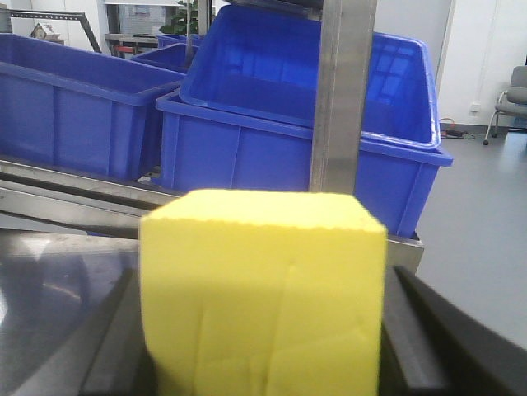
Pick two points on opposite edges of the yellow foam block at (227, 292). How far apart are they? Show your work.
Actual span ≈ 4.8 cm
Opposite edges: (140, 292), (383, 292)
Span in pixels = 383 − 140 = 243 px
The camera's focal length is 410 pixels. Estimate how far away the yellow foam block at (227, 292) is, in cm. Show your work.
Depth = focal length × actual span / span in pixels = 410 × 4.8 / 243 = 8.1 cm
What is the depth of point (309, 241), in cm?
7.7
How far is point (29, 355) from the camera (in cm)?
40.0
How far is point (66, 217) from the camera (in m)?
0.65
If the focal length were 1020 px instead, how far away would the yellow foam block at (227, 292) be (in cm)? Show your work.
Depth = focal length × actual span / span in pixels = 1020 × 4.8 / 243 = 20.1 cm
